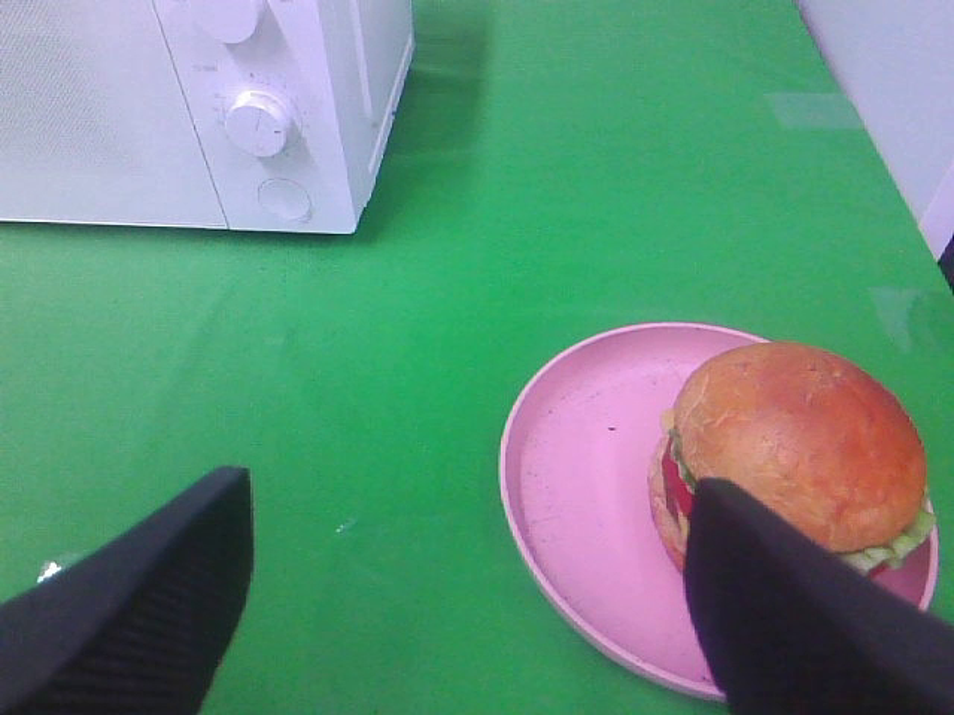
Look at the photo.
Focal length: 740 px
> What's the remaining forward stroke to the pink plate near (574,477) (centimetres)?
24.1 cm
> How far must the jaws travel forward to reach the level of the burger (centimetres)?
15.7 cm
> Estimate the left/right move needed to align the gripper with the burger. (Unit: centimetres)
13.0 cm to the right
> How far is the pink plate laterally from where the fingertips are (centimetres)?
5.7 cm to the right
